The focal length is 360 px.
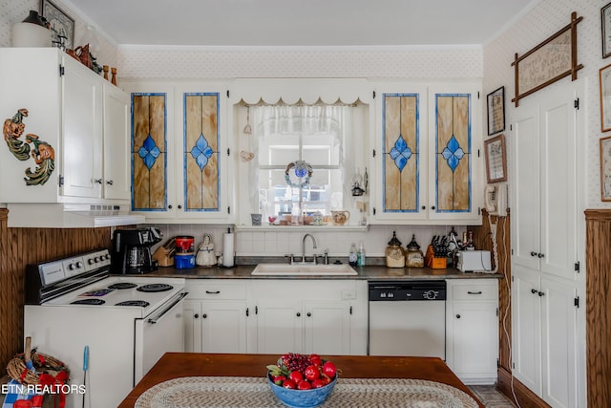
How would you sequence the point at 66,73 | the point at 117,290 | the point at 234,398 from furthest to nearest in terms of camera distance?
the point at 117,290 → the point at 66,73 → the point at 234,398

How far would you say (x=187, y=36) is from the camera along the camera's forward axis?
2984 mm

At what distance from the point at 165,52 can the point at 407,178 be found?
2.40 meters

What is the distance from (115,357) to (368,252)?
7.25 ft

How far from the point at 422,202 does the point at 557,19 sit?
1.55 meters

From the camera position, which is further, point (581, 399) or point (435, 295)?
point (435, 295)

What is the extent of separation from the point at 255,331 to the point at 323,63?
7.68 ft

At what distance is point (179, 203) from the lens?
10.2ft

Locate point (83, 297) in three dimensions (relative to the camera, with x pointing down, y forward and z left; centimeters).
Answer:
(59, 226, 140)

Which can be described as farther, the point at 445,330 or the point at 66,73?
the point at 445,330

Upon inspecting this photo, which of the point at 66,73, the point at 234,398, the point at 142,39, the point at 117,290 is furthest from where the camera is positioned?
the point at 142,39

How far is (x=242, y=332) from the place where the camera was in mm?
2842

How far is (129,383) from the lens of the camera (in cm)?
205

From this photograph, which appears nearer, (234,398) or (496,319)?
(234,398)

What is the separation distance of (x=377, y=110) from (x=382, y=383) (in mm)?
2355

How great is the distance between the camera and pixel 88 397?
81.2 inches

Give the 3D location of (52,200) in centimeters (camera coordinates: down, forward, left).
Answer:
(-2, 196, 139)

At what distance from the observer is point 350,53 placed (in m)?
3.17

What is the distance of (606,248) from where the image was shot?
1888mm

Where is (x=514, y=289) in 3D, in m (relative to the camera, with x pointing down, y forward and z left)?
(0.64, 2.70, -1.58)

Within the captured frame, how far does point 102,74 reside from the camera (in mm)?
2920

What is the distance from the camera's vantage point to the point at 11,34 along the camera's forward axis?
204cm

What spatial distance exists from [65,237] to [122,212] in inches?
19.2
